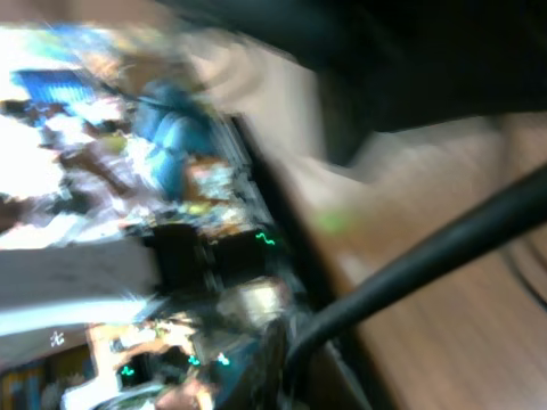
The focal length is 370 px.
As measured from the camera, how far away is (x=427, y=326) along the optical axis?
9.62 inches

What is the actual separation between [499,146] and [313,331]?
14.5 cm

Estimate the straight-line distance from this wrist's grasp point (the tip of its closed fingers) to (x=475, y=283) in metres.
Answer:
0.149

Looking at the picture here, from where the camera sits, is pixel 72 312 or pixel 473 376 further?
pixel 72 312

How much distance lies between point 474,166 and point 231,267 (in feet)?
0.811

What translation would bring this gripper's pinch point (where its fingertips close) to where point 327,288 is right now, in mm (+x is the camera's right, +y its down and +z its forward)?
(48, 48, 268)

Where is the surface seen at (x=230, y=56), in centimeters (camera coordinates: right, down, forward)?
(-5.4, -19.1, 47.7)

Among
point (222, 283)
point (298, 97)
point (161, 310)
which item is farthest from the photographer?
point (222, 283)

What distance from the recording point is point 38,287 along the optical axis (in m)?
0.259

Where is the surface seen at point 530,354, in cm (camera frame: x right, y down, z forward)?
(13.0, 7.6, 17.7)

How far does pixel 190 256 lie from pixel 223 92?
28.3cm

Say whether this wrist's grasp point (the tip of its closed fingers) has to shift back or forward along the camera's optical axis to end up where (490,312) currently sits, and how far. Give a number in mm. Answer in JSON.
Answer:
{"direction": "forward", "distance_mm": 99}

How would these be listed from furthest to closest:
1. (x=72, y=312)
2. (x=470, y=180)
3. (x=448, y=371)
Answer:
1. (x=72, y=312)
2. (x=448, y=371)
3. (x=470, y=180)

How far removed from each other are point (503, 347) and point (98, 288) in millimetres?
270

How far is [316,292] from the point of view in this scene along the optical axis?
364 mm

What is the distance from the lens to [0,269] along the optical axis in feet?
0.827

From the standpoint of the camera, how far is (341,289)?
13.58 inches

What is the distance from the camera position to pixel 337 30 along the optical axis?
0.279ft

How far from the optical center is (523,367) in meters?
0.182

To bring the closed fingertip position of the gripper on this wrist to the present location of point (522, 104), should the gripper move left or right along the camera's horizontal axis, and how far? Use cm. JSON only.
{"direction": "right", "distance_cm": 8.0}

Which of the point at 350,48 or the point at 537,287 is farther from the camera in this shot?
the point at 537,287

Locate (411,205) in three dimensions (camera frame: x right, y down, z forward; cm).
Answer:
(8.9, 0.0, 23.2)

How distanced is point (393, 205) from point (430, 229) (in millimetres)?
34

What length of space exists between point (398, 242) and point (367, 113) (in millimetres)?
182

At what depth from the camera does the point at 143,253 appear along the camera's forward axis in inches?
12.59

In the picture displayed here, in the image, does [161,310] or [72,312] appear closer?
[72,312]

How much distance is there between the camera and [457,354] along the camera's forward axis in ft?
0.735
